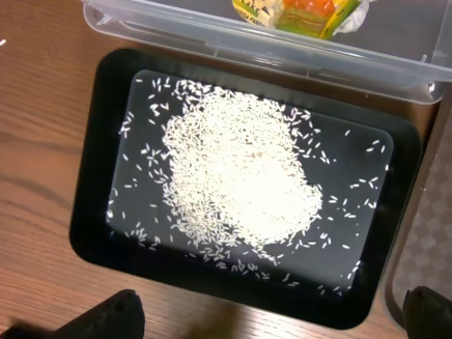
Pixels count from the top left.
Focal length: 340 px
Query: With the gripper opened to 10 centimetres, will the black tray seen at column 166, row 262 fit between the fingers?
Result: no
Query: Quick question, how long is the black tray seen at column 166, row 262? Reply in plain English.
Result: 28.5 centimetres.
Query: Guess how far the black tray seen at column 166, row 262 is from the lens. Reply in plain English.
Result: Maybe 33.0 centimetres.
